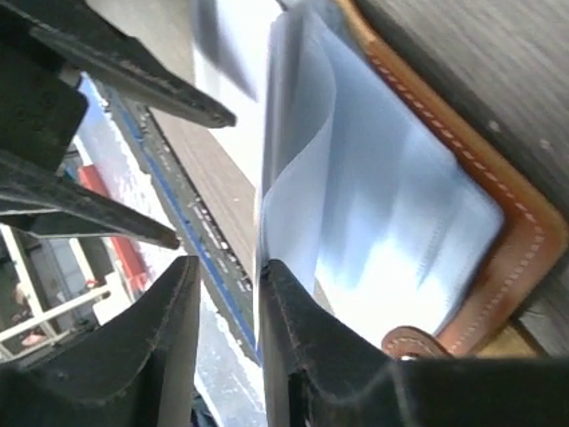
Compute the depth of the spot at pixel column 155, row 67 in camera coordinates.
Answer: 17.9 centimeters.
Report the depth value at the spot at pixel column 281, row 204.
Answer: 13.5 centimeters.
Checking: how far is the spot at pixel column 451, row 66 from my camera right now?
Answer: 12.0 centimeters.
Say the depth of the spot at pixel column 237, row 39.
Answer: 17.8 centimeters.
